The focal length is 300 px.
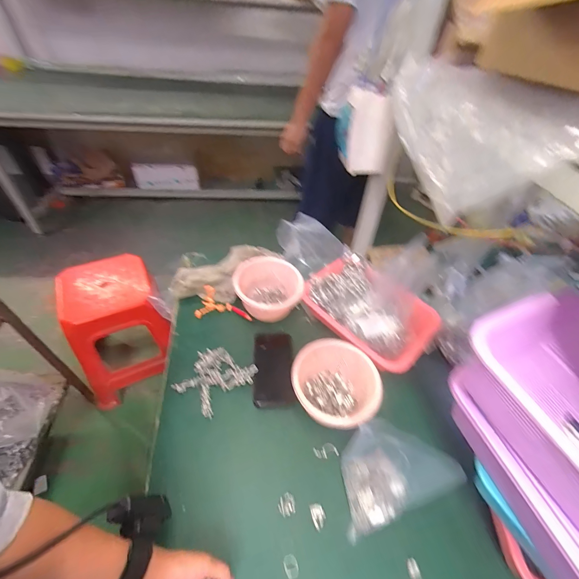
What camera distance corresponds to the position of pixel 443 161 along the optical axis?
372 mm

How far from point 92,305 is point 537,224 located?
1759mm

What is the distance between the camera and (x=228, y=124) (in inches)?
55.12

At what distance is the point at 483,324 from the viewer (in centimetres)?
31.4

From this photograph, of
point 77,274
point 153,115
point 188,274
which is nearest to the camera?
point 188,274

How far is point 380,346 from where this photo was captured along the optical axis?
1.944 ft

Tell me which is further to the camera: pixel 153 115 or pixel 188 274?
pixel 153 115

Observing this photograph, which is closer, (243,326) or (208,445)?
(208,445)

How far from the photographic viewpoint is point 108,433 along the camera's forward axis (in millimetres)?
1179

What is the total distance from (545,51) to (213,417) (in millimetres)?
652

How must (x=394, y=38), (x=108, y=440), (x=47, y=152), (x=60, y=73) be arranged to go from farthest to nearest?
(x=47, y=152) → (x=60, y=73) → (x=108, y=440) → (x=394, y=38)

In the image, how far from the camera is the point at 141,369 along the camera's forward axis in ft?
3.704

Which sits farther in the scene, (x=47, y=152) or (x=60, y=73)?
(x=47, y=152)

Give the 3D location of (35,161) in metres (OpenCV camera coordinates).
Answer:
(-1.615, -0.814, 1.898)

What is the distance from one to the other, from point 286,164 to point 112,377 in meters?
1.794

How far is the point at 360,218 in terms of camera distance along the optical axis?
688mm

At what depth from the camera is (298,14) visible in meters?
1.338

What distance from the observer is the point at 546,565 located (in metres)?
0.336

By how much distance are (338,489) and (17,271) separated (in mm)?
1798

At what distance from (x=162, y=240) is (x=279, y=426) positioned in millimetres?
1906

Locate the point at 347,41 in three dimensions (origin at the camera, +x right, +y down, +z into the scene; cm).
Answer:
(18.7, -80.5, 97.0)

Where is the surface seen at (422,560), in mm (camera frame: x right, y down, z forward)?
(187, 380, 419)

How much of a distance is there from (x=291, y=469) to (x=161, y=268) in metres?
1.975
